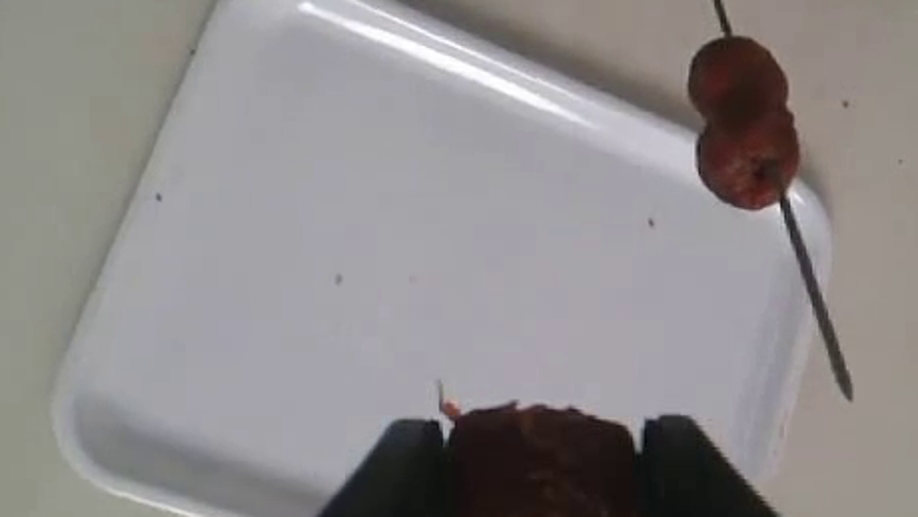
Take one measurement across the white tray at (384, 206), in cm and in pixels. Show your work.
Physical size ≈ 26.1 cm
Edges: (135, 195), (767, 468)
Size in pixels = √((767 − 135)² + (468 − 195)²) = 688 px
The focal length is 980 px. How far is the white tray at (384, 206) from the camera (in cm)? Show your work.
Distance from the camera = focal length × physical size / size in pixels = 980 × 26.1 / 688 = 37.2 cm
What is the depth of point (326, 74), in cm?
37.2
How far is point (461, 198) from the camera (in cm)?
37.9
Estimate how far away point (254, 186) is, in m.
0.360
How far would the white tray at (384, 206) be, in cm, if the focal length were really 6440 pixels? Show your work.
Distance from the camera = focal length × physical size / size in pixels = 6440 × 26.1 / 688 = 244.3 cm
